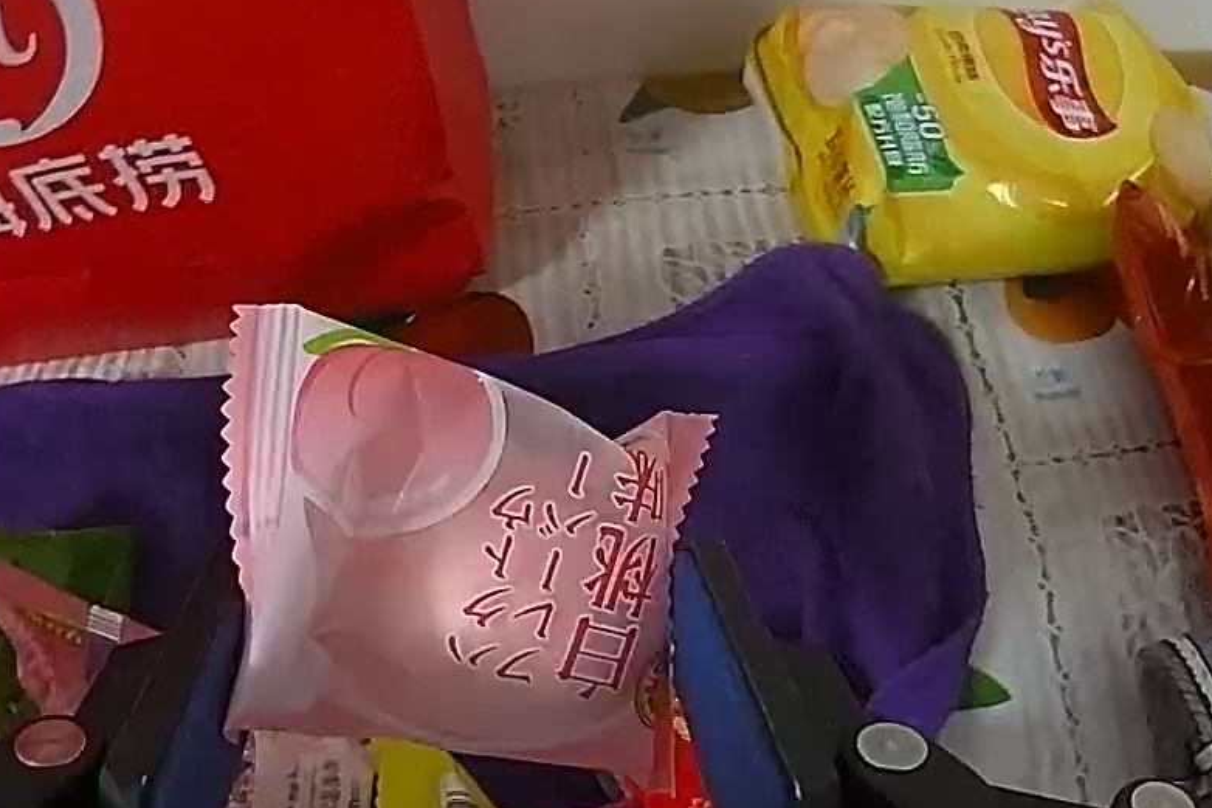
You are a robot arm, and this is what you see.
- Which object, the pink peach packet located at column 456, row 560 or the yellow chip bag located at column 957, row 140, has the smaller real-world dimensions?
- the pink peach packet
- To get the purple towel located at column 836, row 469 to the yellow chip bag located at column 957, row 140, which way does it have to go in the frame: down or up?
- up
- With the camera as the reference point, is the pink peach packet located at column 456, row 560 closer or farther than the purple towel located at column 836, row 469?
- closer
